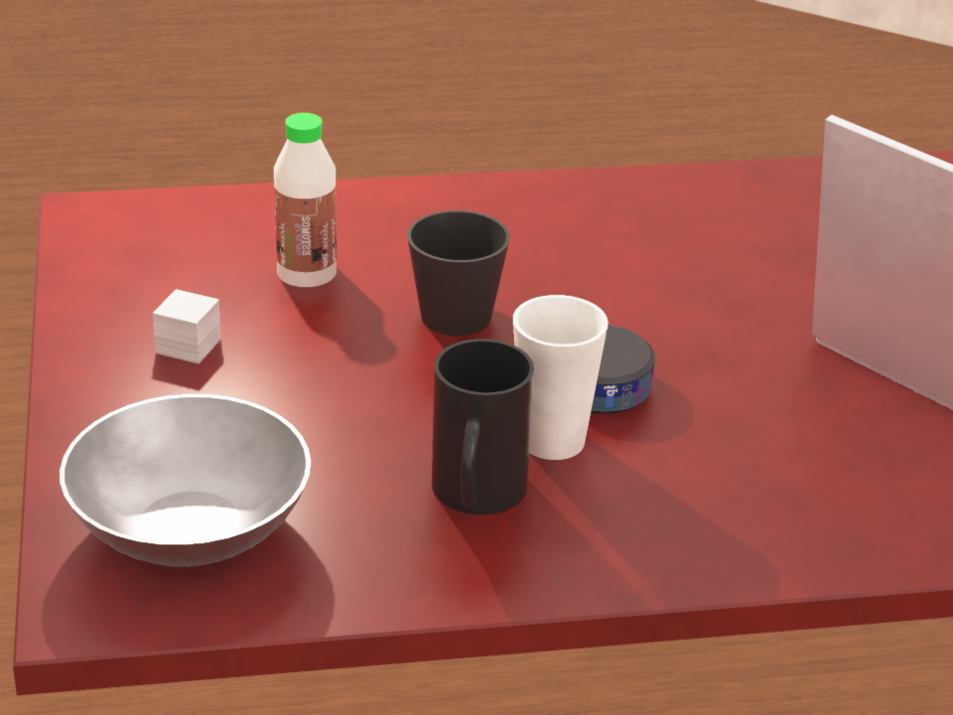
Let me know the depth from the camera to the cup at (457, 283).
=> 161 centimetres
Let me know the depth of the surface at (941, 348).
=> 155 centimetres
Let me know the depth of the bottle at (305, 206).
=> 166 centimetres
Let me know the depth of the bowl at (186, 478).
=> 146 centimetres
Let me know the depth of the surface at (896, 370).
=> 160 centimetres
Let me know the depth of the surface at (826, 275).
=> 160 centimetres
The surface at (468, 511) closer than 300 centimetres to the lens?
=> yes
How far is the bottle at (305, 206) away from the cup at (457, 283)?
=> 15 centimetres
